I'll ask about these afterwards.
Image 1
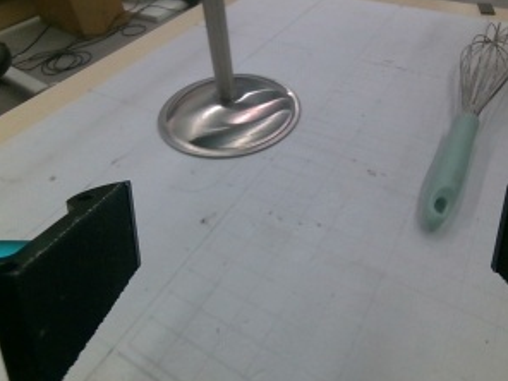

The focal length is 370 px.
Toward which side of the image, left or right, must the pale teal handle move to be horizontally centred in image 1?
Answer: Left.
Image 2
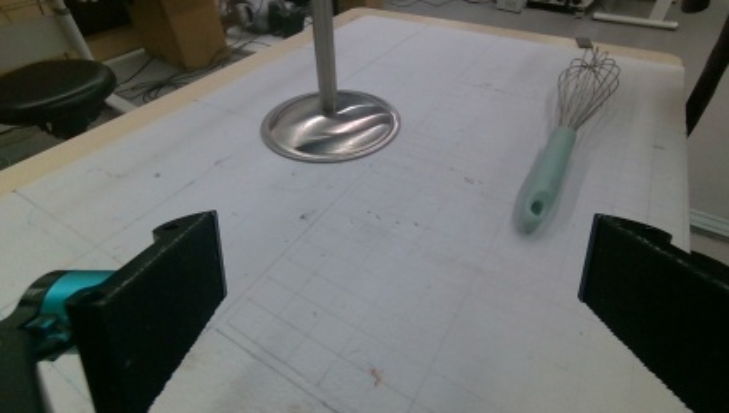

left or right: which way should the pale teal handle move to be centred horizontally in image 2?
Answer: Left.
